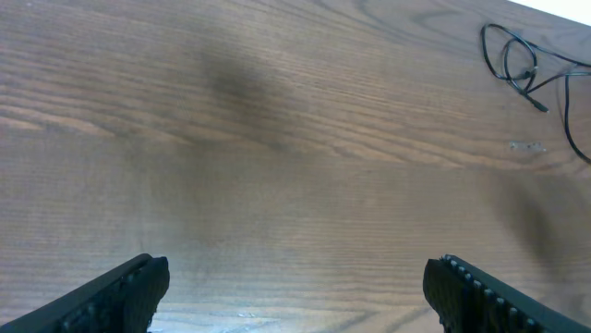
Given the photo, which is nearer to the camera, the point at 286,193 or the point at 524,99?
the point at 286,193

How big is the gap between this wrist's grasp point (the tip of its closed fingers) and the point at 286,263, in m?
0.24

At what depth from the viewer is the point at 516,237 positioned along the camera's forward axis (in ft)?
1.41

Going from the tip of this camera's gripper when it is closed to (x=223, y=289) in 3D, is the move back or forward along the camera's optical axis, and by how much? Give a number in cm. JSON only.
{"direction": "forward", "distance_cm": 20.1}

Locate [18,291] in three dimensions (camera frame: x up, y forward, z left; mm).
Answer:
(-104, 248, 233)

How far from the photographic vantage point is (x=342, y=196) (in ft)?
1.19

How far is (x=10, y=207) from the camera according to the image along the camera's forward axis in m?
0.26

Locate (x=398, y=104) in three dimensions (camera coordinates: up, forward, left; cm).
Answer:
(8.9, 42.4, -14.3)

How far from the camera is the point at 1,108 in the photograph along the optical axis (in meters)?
0.28

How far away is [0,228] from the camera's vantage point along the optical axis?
25.5 cm

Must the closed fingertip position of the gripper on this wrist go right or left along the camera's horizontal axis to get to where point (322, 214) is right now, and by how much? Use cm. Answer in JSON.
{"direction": "right", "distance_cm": 3.0}

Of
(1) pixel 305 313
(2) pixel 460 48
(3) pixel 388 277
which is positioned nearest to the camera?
(1) pixel 305 313

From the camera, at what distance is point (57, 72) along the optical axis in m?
0.30

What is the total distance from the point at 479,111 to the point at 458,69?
75 mm

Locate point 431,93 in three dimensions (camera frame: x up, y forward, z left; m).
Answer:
(0.110, 0.449, -0.201)

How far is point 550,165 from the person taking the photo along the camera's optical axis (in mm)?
492

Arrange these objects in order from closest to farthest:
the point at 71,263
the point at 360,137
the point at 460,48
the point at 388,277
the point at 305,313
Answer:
the point at 71,263 → the point at 305,313 → the point at 388,277 → the point at 360,137 → the point at 460,48

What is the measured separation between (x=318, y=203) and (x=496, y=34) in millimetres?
476

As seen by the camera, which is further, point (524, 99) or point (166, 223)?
point (524, 99)

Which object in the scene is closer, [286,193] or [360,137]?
[286,193]

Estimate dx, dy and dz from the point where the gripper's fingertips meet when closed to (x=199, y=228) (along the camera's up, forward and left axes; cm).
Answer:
(-2.9, 20.8, 9.9)

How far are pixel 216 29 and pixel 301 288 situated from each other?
1.045ft

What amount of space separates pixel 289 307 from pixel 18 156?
0.964 ft

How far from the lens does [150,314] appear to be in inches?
3.88

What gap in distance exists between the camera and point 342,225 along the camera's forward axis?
0.35 m

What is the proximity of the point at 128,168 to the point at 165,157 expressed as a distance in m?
0.04

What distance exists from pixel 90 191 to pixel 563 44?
33.01 inches
